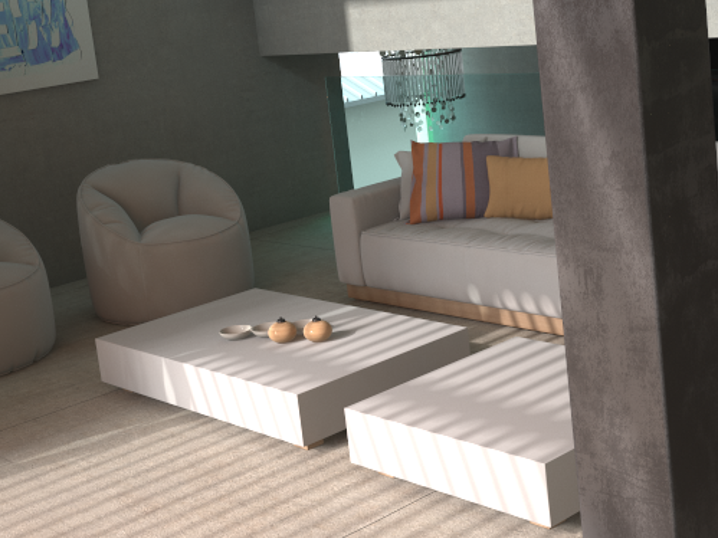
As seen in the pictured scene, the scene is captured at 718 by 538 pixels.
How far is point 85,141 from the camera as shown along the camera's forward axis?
26.2ft

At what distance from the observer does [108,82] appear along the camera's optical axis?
803 centimetres

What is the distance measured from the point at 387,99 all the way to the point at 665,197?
7.52m

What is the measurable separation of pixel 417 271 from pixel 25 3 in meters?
3.09

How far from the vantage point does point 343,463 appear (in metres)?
4.62

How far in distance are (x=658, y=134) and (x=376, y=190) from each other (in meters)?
5.45

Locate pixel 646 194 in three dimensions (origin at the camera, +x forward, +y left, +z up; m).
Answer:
(1.22, -0.28, 0.07)

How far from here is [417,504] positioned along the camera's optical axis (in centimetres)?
421

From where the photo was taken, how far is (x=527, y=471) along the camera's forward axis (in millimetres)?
3835

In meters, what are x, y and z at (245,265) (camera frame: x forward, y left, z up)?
(7.00, 0.62, 0.02)

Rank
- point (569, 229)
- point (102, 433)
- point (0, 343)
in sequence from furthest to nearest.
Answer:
point (0, 343) → point (102, 433) → point (569, 229)

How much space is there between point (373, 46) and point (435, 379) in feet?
12.3

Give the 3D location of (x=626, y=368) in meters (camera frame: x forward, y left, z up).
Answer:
(1.30, -0.27, -0.10)

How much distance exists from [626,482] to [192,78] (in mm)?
7391

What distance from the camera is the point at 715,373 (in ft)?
4.36

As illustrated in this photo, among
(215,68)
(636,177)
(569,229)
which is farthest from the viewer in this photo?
(215,68)

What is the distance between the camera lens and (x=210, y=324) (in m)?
5.71

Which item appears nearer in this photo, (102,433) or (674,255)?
(674,255)

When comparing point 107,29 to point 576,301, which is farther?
point 107,29

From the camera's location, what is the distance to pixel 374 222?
665 cm

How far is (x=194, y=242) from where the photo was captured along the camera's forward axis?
673 cm

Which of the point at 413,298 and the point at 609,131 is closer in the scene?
the point at 609,131

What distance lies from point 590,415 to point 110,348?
14.7 feet
